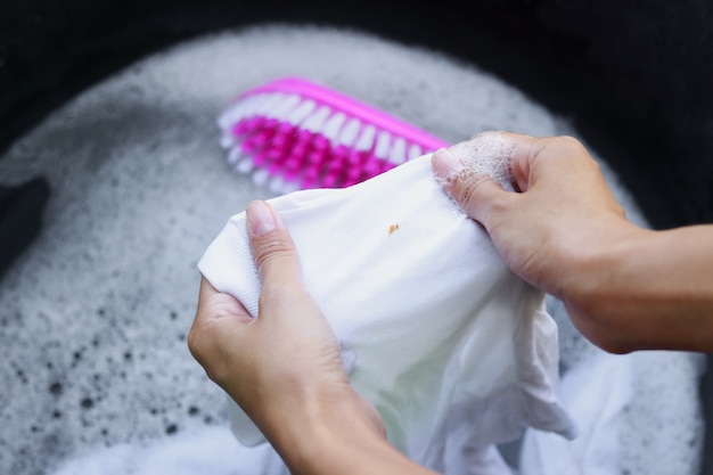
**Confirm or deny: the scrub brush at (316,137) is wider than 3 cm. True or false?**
true

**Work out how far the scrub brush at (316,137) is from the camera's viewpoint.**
59.9 cm

